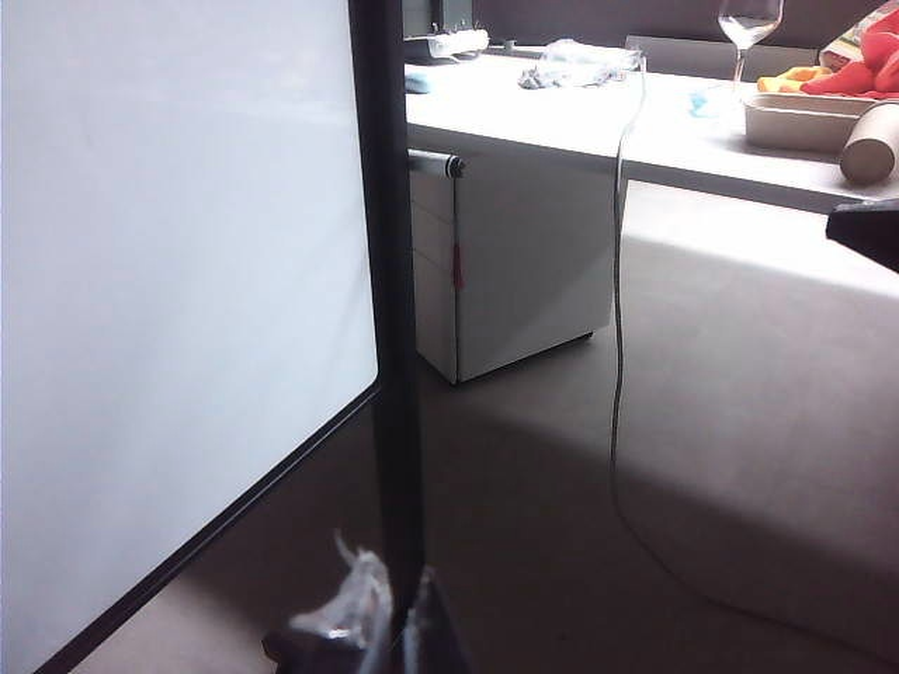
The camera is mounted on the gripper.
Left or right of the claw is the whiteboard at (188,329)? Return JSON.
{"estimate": "left"}

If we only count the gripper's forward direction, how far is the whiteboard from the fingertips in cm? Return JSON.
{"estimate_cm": 23.6}

